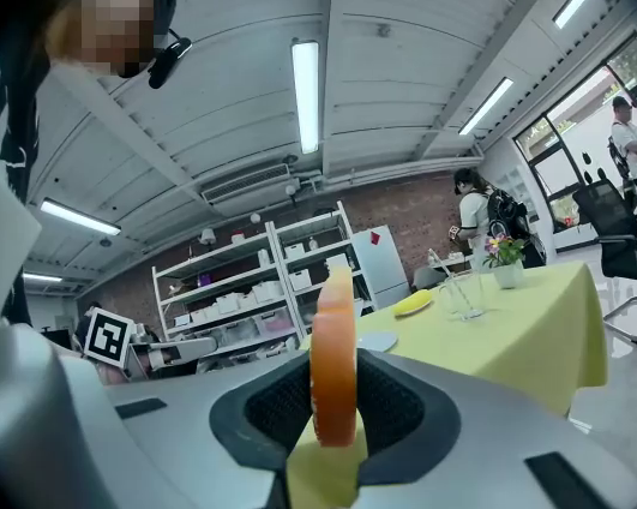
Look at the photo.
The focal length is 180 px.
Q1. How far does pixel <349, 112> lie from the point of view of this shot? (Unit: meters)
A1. 1.923 meters.

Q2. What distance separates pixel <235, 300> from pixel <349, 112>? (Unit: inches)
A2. 108.4 inches.

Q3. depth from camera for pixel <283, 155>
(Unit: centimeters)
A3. 239.9 centimeters.

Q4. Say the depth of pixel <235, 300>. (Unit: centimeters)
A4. 216.8 centimeters.

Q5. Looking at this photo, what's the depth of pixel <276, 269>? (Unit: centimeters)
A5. 238.4 centimeters.

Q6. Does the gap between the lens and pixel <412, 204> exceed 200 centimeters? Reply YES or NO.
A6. YES.

